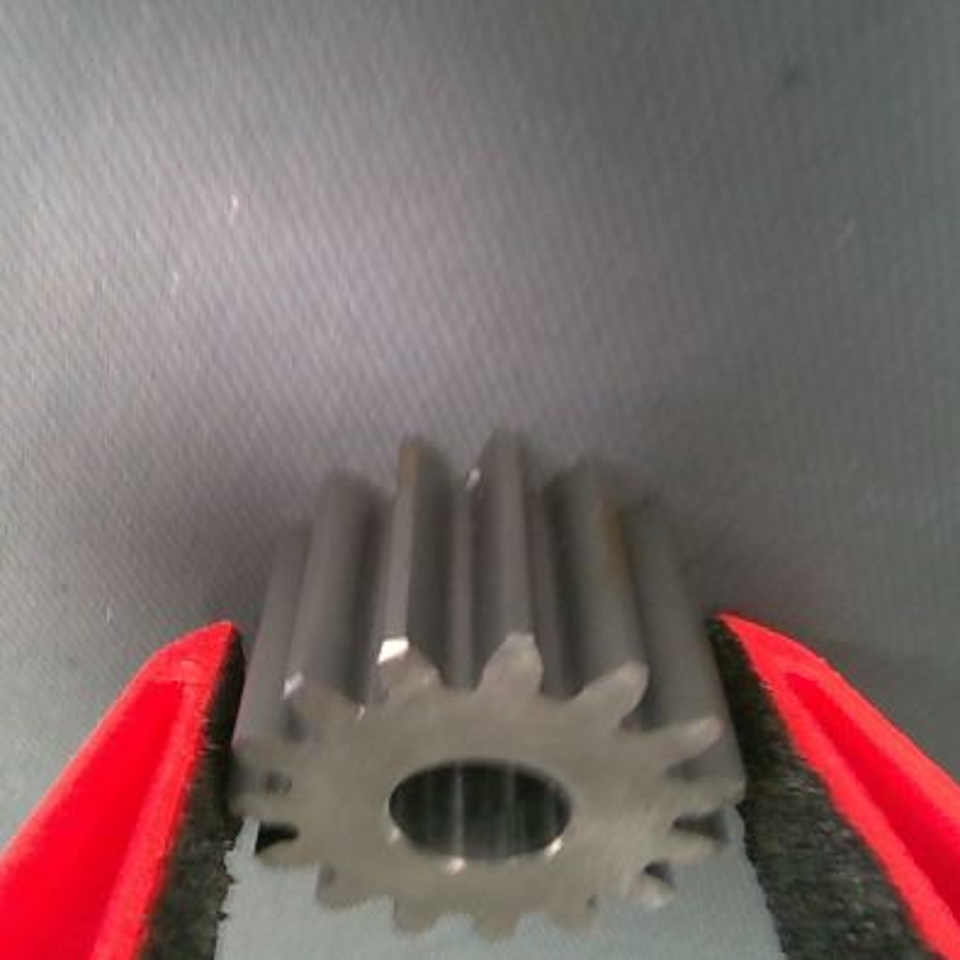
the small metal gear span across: 0.04 meters
